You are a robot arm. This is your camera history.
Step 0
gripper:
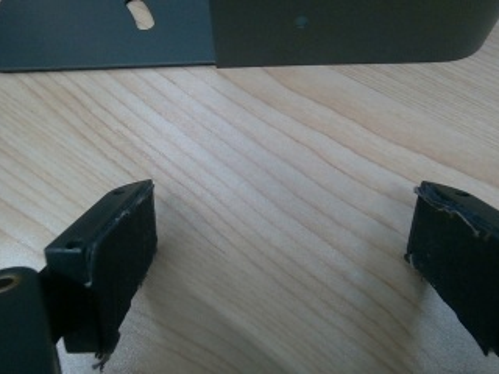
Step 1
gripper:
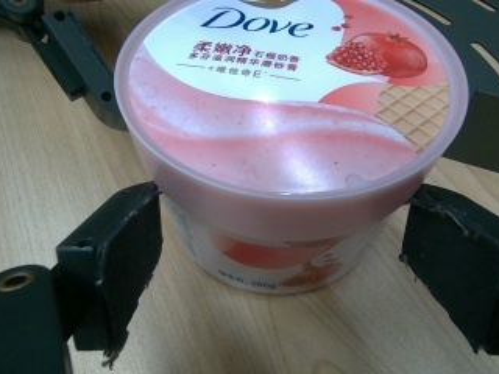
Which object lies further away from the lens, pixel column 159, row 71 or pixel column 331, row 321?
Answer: Pixel column 331, row 321
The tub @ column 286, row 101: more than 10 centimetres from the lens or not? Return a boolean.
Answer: False
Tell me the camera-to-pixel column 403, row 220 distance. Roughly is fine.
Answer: About 14 centimetres
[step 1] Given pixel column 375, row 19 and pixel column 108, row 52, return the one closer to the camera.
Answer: Pixel column 375, row 19
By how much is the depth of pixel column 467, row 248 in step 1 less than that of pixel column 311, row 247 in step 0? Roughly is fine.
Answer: 3 centimetres
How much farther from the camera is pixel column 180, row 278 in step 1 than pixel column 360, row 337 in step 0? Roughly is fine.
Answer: 4 centimetres
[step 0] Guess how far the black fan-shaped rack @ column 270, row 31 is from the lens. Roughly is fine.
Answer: About 12 centimetres
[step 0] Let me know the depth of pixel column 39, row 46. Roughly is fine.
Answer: About 14 centimetres
